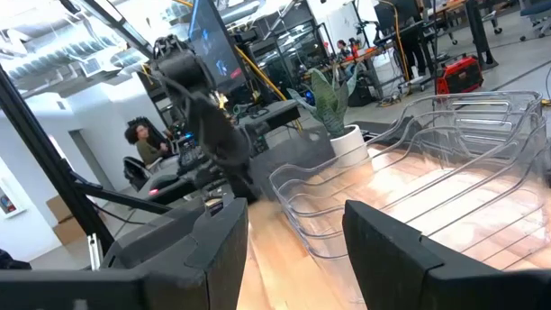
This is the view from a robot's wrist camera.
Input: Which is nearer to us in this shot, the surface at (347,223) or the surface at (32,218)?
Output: the surface at (347,223)
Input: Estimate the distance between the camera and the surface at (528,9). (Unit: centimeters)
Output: 369cm
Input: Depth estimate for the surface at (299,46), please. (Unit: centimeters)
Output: 468cm
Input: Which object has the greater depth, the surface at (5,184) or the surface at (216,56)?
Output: the surface at (5,184)
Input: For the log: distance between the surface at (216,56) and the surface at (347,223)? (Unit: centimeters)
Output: 124cm
